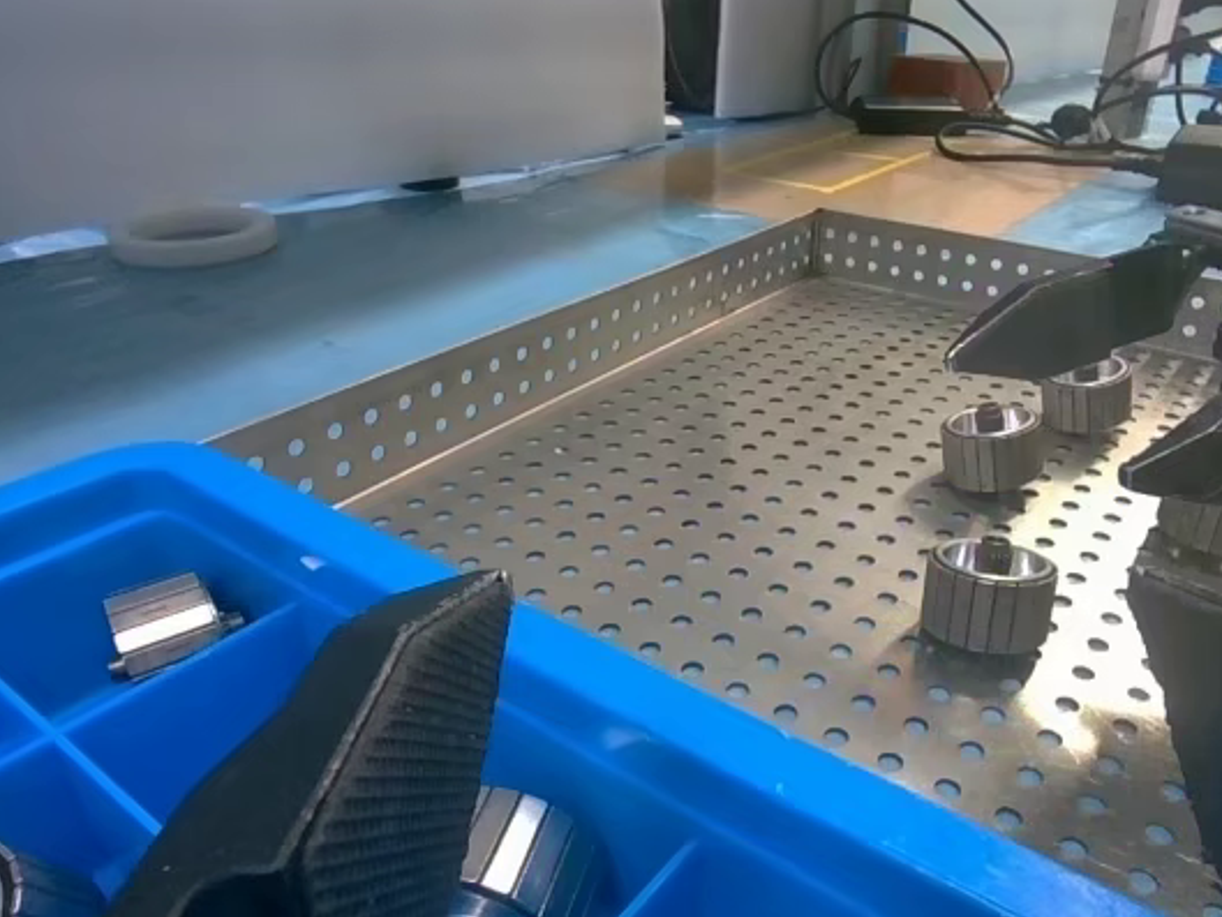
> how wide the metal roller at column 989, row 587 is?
The metal roller at column 989, row 587 is approximately 3.6 cm in width.
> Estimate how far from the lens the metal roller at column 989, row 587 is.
Along the camera's viewing axis, the metal roller at column 989, row 587 is 25.0 cm out.
